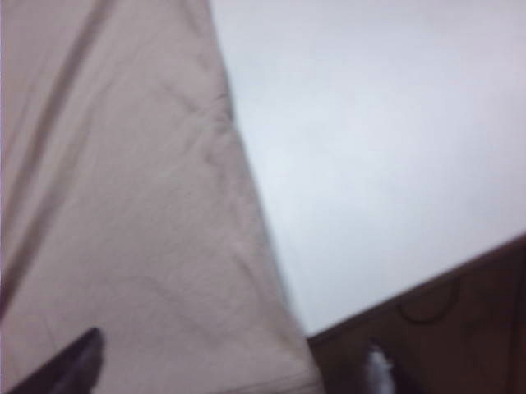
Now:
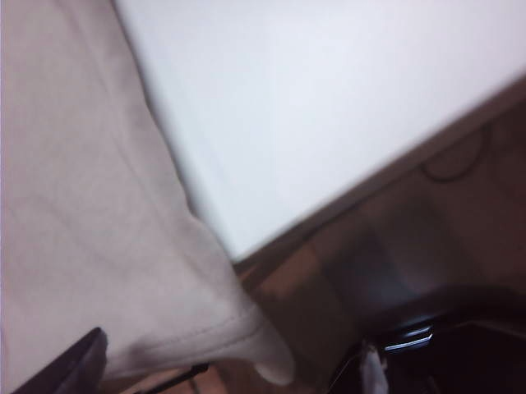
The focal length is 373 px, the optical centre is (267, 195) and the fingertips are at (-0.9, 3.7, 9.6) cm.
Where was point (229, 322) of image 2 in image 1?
[303, 373]
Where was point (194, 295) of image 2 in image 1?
[276, 356]
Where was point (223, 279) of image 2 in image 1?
[303, 346]
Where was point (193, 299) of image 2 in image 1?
[275, 359]
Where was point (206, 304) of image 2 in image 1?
[286, 362]
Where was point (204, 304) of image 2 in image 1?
[284, 362]
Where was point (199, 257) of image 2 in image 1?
[287, 330]
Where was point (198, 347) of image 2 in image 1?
[281, 388]
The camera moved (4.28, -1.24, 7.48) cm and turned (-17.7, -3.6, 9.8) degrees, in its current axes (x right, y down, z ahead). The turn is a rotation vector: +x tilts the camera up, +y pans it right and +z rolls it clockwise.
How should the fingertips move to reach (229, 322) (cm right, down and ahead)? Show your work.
In image 1: (303, 373)
Lens distortion: small
Without the rotation = (303, 373) rotated by (17.7, 3.6, -9.8) degrees = (341, 238)
Disparity in x = 341 − 229 = 112 px
Pixels from centre = 341 − 267 = 74 px
Depth = (focal length × move right − pixels from centre × move ahead) / disparity = (373 × 4.28 − 74 × 7.48) / 112 = (1596.44 − 553.52) / 112 = 1042.92 / 112 = 9.3 cm
Right of the camera = (x − centre x) × depth / focal length = (229 − 267) × 9.3 / 373 = -0.9 cm
Down from the camera = (y − centre y) × depth / focal length = (322 − 195) × 9.3 / 373 = 3.2 cm
Offset = (right, down, depth) − fingertips = (-0.9, 3.2, 9.3) − (-0.9, 3.7, 9.6) = (0.0, -0.5, -0.3) cm
If I closed now, would that point be between the fingertips? yes
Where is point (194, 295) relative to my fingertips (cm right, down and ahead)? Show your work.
In image 1: (276, 356)
Lens distortion: small
Without the rotation = (276, 356) rotated by (17.7, 3.6, -9.8) degrees = (314, 227)
Disparity in x = 314 − 194 = 120 px
Pixels from centre = 314 − 267 = 47 px
Depth = (focal length × move right − pixels from centre × move ahead) / disparity = (373 × 4.28 − 47 × 7.48) / 120 = (1596.44 − 351.56) / 120 = 1244.88 / 120 = 10.4 cm
Right of the camera = (x − centre x) × depth / focal length = (194 − 267) × 10.4 / 373 = -2.0 cm
Down from the camera = (y − centre y) × depth / focal length = (295 − 195) × 10.4 / 373 = 2.8 cm
Offset = (right, down, depth) − fingertips = (-2.0, 2.8, 10.4) − (-0.9, 3.7, 9.6) = (-1.1, -0.9, 0.8) cm
If I closed now, would that point be between the fingertips? maybe
